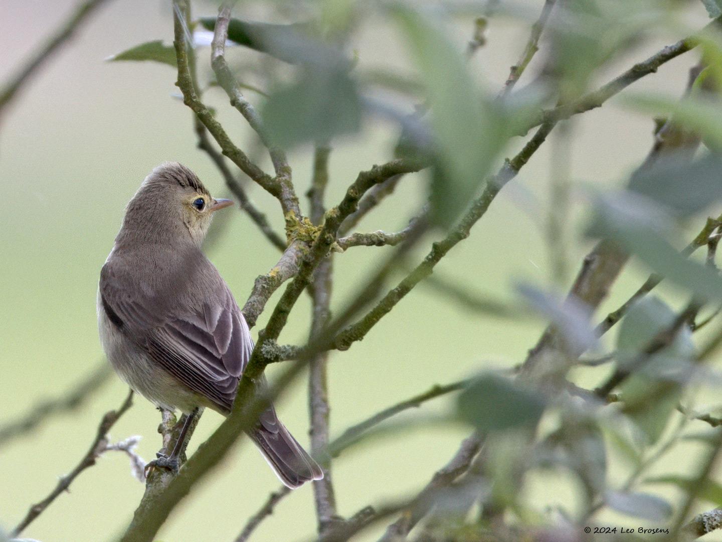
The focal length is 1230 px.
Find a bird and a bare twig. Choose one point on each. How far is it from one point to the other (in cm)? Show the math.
Bird: pixel (183, 318), depth ~ 45.5 cm
Bare twig: pixel (323, 356), depth ~ 38.5 cm
Offset in the image plane ~ 5.4 cm
Depth offset = 45.5 - 38.5 = 7.0 cm
Total distance = sqrt(offset in the image plane**2 + depth offset**2) = sqrt(5.4**2 + 7.0**2) = 8.8 cm
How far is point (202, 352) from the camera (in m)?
0.440
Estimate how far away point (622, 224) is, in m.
0.196
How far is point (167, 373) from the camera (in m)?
0.443
